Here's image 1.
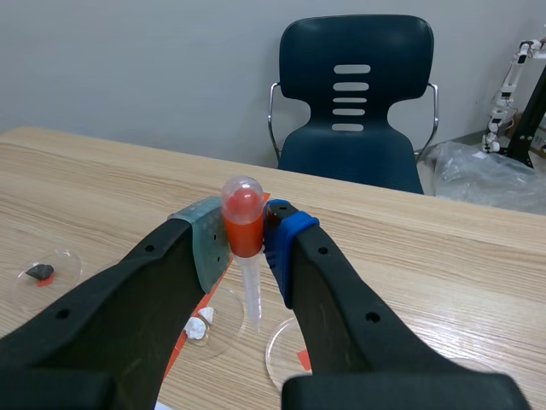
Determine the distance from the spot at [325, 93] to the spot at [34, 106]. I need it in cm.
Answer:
Approximately 89.5 centimetres.
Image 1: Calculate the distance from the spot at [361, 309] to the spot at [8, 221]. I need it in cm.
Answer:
It comes to 66.6 centimetres.
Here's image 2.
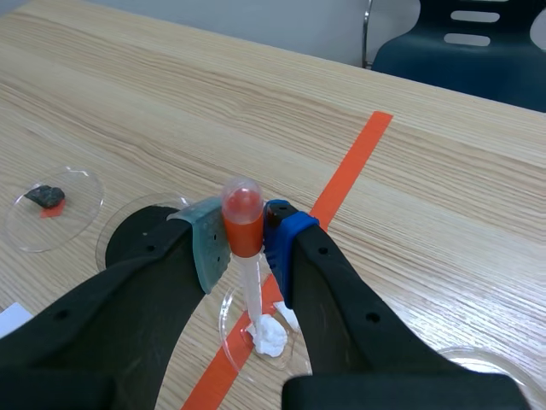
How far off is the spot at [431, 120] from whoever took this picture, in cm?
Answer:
32.7 centimetres or so.
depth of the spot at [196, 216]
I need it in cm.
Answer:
The spot at [196, 216] sits about 10.3 centimetres away.
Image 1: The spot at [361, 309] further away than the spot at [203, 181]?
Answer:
No
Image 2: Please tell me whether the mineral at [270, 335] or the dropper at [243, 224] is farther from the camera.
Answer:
Farther: the mineral
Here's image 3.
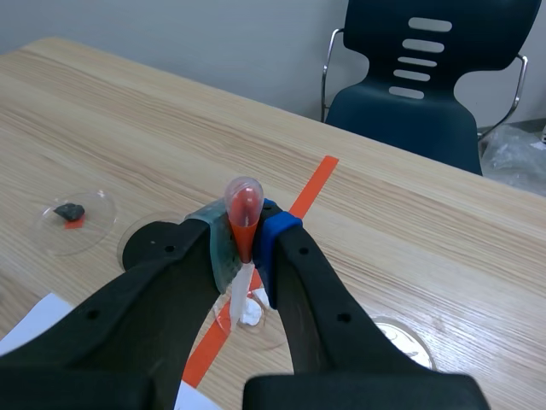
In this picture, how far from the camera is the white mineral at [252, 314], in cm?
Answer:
Estimated at 31.3 centimetres.
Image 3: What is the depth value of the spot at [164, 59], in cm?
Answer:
103.5 centimetres.
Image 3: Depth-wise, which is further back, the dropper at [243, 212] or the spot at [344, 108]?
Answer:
The spot at [344, 108] lies farther out.
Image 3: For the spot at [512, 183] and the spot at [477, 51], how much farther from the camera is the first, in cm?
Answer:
The spot at [512, 183] is farther by 47.9 centimetres.
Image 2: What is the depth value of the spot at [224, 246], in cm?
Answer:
11.6 centimetres.
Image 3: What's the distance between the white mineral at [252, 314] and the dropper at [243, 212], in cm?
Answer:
Looks like 23.4 centimetres.
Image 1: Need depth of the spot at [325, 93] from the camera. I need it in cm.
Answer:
106.8 centimetres or so.
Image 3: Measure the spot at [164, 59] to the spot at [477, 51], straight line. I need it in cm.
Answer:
I get 89.2 centimetres.
